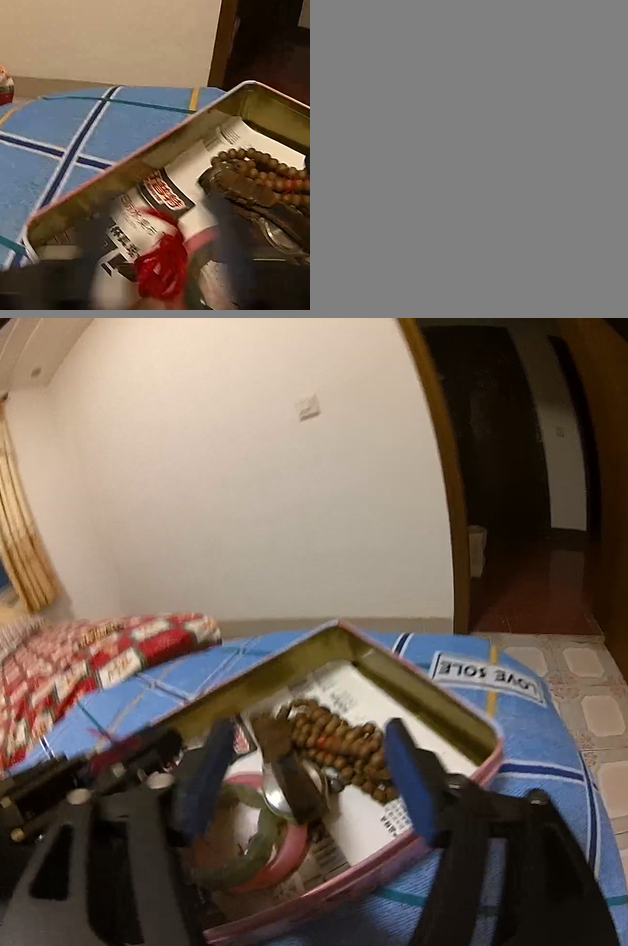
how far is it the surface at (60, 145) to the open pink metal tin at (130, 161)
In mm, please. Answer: 85
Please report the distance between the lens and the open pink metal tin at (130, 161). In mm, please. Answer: 158
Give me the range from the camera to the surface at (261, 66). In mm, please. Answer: 1893
